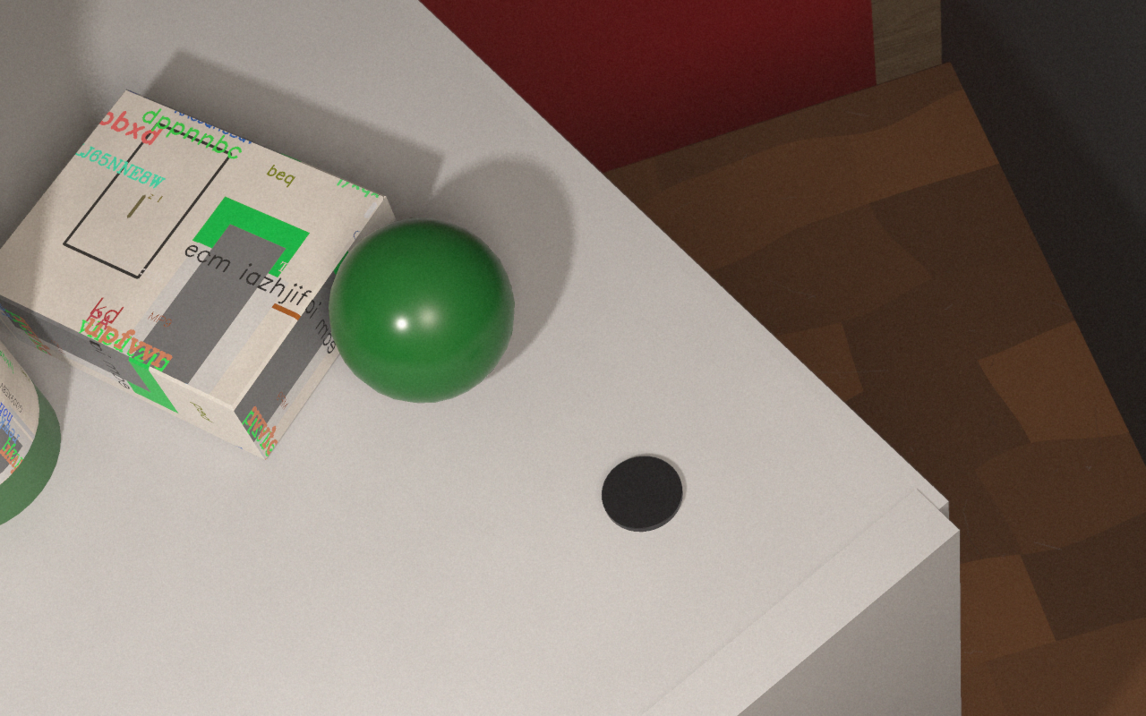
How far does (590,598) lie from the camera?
48.8 cm

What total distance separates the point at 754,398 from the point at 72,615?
0.589ft

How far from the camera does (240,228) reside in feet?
1.725

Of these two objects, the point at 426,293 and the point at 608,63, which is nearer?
the point at 426,293

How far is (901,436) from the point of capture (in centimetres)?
84.8

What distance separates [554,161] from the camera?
0.555 meters

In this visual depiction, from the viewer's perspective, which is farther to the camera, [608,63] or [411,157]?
[608,63]

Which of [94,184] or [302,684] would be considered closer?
[302,684]

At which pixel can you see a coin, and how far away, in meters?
(642, 493), 0.497 meters

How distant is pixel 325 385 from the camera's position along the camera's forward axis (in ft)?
1.742

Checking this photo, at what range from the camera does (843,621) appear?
1.553 ft

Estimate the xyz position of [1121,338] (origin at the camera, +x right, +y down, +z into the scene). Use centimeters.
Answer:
(21.6, -0.8, 79.7)

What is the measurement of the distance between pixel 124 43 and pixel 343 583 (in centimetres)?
19.7

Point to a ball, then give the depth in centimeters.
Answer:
(422, 310), 48.6 centimeters

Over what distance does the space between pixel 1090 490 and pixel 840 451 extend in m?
0.357

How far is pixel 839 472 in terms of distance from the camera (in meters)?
0.494

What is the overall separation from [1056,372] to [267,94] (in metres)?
0.403

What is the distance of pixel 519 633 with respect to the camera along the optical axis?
486 mm

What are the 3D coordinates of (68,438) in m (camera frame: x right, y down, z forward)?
(-0.133, 0.021, 0.536)
